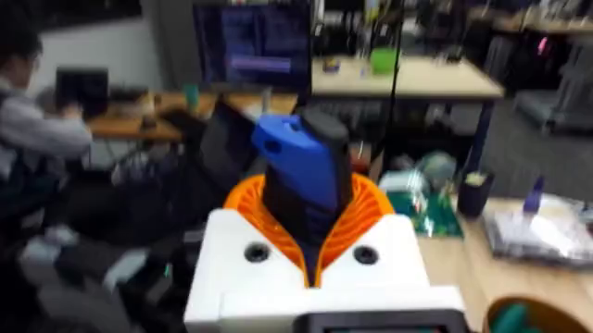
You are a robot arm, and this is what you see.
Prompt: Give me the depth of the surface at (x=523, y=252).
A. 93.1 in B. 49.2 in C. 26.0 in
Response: C. 26.0 in

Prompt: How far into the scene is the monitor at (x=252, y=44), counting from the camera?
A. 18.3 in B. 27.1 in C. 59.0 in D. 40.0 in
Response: C. 59.0 in

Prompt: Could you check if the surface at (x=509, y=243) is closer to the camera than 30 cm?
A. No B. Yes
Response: A. No

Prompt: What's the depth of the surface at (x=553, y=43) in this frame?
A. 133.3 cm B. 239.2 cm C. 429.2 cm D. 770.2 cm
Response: C. 429.2 cm

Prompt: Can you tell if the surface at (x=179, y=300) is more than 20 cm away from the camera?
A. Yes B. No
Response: A. Yes

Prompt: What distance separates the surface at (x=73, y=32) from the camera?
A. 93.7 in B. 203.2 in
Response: A. 93.7 in

